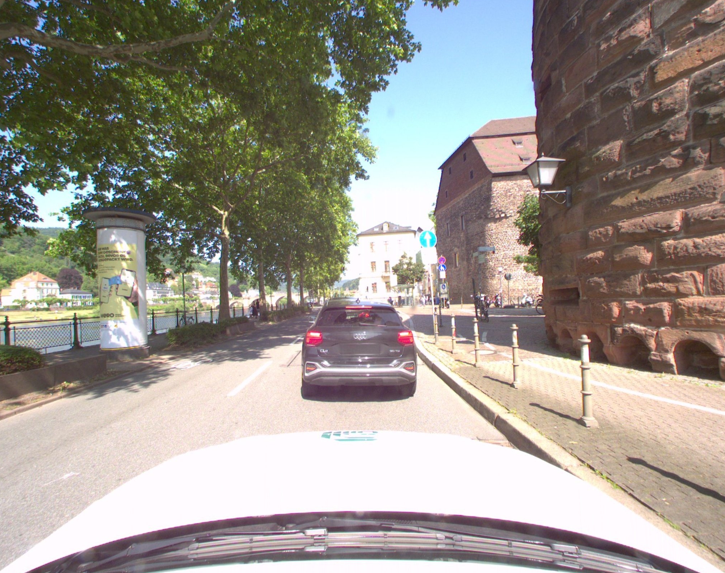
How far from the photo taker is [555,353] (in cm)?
724

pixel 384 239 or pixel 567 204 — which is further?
pixel 384 239

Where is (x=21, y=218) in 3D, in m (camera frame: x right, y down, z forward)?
(-11.99, -2.35, 11.68)

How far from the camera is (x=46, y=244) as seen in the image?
1727cm

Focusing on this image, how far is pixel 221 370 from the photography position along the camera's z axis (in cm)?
770

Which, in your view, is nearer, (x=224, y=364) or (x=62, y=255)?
(x=224, y=364)

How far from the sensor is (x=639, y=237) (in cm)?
562

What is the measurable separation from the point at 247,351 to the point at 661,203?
10.2m

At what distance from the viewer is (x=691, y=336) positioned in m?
5.07

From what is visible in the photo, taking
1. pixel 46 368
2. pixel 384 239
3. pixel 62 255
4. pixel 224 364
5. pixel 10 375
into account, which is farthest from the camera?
pixel 384 239

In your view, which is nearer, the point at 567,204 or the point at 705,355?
the point at 705,355

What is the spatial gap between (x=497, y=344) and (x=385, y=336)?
4914 mm

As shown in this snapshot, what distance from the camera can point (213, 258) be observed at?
27.9 metres

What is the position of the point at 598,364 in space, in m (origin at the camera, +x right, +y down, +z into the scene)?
(3.94, 1.31, 6.05)

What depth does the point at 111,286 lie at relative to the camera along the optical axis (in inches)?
375

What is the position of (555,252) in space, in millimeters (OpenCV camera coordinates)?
(3947, -682, 7480)

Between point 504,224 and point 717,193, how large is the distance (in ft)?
121

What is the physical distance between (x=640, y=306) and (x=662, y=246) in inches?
36.1

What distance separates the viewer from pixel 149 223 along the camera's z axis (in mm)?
10837

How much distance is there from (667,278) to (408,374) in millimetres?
3972

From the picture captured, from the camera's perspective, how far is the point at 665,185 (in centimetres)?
531

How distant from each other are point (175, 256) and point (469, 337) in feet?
64.9

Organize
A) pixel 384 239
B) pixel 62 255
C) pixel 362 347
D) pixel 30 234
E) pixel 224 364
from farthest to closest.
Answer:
1. pixel 384 239
2. pixel 62 255
3. pixel 30 234
4. pixel 224 364
5. pixel 362 347
